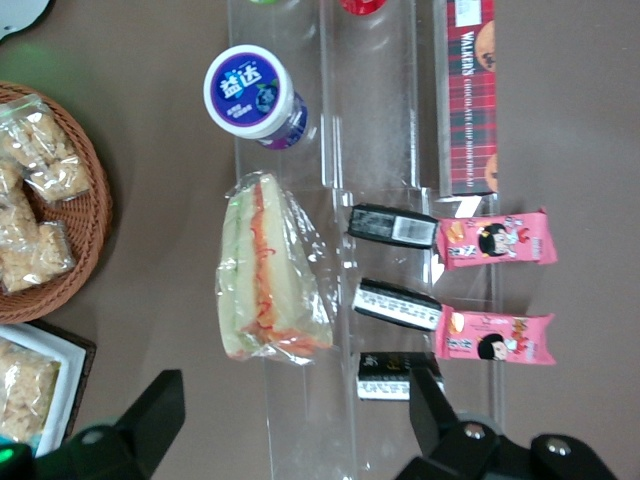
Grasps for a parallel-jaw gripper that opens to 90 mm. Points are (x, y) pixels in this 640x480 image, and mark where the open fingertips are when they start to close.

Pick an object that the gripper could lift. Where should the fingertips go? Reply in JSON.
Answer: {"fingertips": [[384, 253], [395, 196]]}

